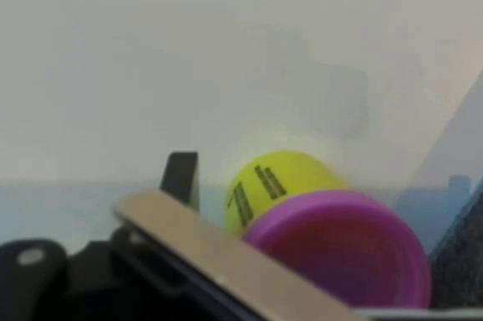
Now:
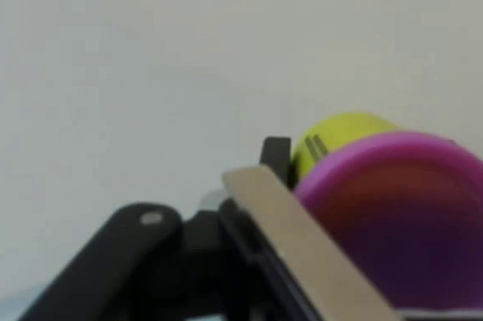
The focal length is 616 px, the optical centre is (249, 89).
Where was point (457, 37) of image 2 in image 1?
out of view
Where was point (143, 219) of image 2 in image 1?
on the gripper
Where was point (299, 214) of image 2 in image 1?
moved
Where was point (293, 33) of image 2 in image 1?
out of view
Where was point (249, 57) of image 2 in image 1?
out of view
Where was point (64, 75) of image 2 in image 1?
out of view
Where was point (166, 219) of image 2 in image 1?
on the gripper
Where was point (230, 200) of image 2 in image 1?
on the gripper
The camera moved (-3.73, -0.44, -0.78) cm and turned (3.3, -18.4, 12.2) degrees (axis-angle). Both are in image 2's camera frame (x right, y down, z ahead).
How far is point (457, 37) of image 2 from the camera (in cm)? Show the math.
In image 1: out of view, so can't triangulate
Depth by eye ~ 18.4 cm
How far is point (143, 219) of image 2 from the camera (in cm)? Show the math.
In image 1: it moves with the camera, so can't triangulate
Depth by eye ~ 11.2 cm
